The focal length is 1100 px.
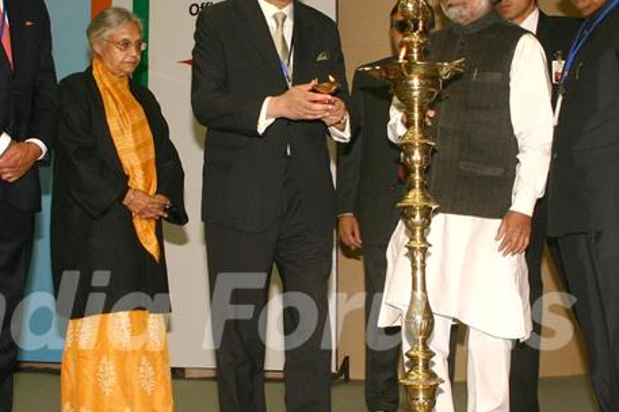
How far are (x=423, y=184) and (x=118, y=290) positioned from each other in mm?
1528

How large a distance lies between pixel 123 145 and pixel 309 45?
88 centimetres

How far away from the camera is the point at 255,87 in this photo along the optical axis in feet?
12.6

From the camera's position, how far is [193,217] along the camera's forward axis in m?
7.27

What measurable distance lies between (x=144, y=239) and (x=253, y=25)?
3.24 feet

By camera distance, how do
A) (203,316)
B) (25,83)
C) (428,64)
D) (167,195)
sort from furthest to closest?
(203,316), (167,195), (25,83), (428,64)

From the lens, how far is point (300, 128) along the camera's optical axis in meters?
3.86

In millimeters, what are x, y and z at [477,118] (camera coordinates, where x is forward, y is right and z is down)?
(3721, 562, -293)

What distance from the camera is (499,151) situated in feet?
12.2

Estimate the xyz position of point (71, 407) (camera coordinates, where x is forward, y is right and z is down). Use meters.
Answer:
(4.13, -0.91, 0.76)

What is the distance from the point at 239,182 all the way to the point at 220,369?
653 mm

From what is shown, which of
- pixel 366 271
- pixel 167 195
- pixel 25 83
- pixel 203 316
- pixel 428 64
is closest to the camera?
pixel 428 64

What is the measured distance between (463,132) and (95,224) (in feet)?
4.81

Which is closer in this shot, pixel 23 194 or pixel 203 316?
pixel 23 194

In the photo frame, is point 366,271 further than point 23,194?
Yes

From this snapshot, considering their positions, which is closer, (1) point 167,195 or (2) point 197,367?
(1) point 167,195

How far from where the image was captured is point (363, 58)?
7000 millimetres

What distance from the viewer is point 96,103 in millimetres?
4292

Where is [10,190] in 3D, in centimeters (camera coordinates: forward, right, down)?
(356, -98, -5)

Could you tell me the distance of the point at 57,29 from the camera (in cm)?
783

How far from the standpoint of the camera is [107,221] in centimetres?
421

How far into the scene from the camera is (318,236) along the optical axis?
3853 mm

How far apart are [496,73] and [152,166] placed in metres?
1.48
